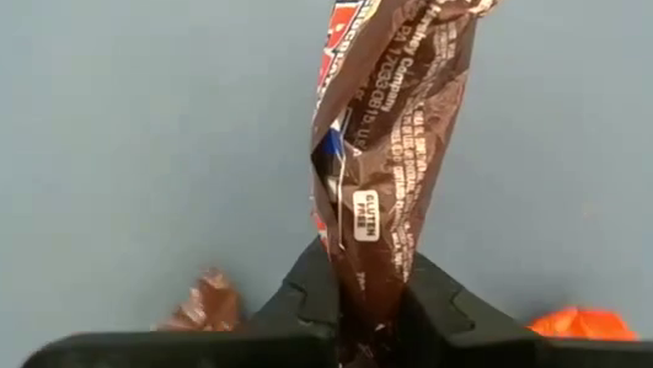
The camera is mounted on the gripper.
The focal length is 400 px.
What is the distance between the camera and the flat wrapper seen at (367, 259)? 7.4 centimetres.
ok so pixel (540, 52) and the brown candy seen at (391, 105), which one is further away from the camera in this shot Pixel (540, 52).
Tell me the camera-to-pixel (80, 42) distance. 13.0 centimetres.
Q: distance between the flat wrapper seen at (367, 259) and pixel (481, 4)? 4.9 centimetres.
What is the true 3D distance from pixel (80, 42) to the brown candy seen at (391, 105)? 11.5 centimetres.
